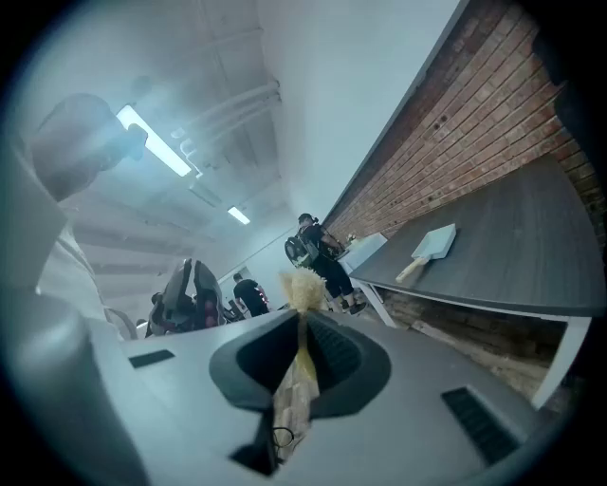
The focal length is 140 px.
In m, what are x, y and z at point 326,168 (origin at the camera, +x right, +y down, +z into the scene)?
(0.292, -0.824, 1.532)

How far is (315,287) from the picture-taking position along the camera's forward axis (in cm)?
11.3

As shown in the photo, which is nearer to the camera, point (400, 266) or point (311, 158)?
point (400, 266)

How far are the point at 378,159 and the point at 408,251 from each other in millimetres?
831

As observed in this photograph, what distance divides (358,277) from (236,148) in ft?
8.286

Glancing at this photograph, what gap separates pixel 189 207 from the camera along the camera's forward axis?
7.993 ft

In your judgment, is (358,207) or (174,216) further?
(174,216)

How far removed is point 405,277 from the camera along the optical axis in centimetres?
48.7

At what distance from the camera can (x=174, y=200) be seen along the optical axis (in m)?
2.062

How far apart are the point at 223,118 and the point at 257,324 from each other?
2.333 m

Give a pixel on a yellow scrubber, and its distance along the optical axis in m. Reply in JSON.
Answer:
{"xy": [303, 290], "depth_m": 0.112}

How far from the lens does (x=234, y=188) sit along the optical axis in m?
2.849

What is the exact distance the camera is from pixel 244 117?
61.33 inches

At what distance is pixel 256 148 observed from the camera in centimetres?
223.0

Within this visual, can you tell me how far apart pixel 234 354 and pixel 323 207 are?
7.246 feet

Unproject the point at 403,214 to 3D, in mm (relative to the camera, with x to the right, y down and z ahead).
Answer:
(926, -229, 1127)

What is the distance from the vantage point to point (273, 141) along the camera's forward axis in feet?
7.402

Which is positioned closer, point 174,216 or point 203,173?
point 203,173
